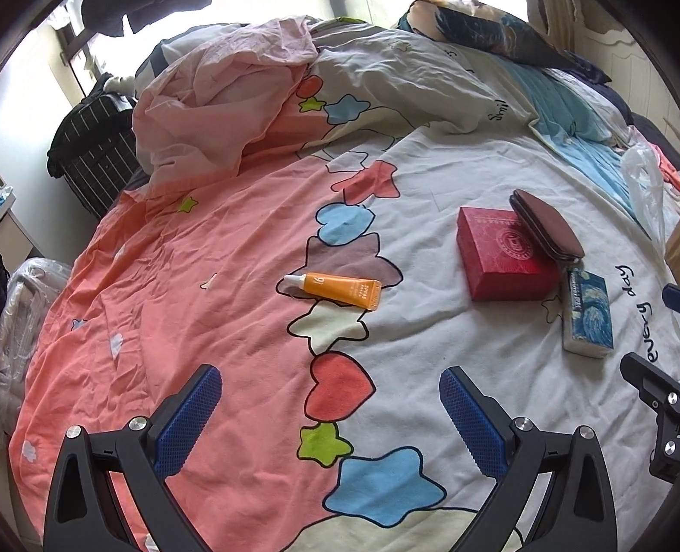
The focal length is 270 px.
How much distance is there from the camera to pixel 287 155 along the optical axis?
0.354 meters

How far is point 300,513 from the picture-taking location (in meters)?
0.109

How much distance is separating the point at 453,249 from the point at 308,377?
0.152 m

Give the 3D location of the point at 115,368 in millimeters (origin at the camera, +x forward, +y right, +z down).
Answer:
(191, -235, 93)

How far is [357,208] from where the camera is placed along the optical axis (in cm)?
25.6

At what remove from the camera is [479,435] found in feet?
0.221

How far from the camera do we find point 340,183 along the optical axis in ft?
0.951

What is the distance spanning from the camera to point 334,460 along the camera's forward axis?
5.07 inches

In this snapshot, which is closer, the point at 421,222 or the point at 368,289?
the point at 368,289

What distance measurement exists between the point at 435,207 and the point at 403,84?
0.217m

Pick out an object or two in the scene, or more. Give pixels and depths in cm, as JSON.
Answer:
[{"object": "pink sheet", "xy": [215, 99], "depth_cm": 29.7}, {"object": "orange tube", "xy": [336, 290], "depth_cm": 19.5}]

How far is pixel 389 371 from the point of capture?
15.8cm

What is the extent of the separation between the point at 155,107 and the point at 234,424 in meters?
0.423

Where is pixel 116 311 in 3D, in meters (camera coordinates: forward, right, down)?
(0.241, -0.277, 0.039)

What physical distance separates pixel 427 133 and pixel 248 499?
436mm

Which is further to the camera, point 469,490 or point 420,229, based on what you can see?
point 420,229

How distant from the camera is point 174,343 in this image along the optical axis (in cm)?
19.2

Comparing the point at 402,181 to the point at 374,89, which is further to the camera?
the point at 374,89
